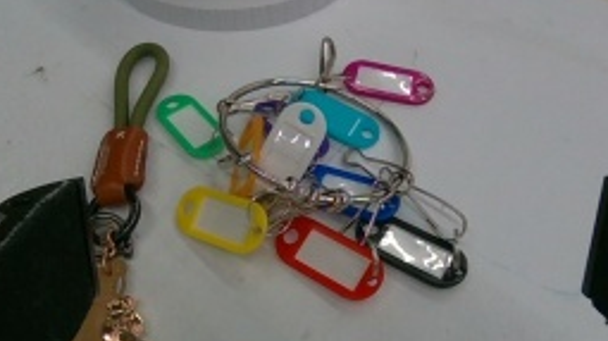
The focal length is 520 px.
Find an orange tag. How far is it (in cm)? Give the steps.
Location: (120, 165)
Opposite edges: (95, 163), (143, 167)
Size in pixels = √((143 − 95)² + (167 − 163)²) = 48 px
Real size ≈ 2.2 cm
Depth = focal length × real size / size in pixels = 520 × 2.2 / 48 = 23.8 cm
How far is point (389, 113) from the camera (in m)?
0.263
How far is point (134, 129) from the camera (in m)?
0.244
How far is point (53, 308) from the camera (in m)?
0.077
